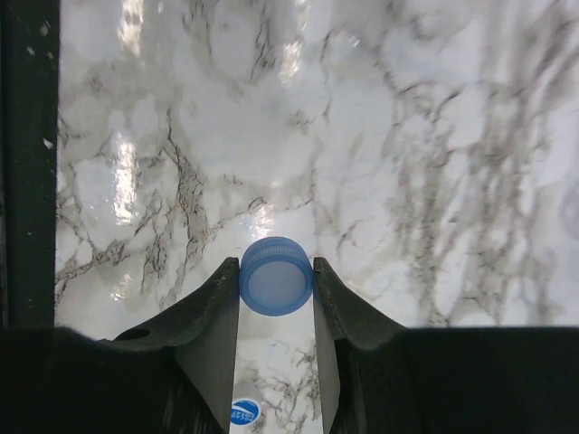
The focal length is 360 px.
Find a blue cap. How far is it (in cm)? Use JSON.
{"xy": [276, 273], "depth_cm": 13.6}
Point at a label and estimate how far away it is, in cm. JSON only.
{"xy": [244, 409], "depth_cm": 27.8}
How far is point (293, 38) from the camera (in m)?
0.21
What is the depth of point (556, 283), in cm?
31.1
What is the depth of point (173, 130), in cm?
21.7
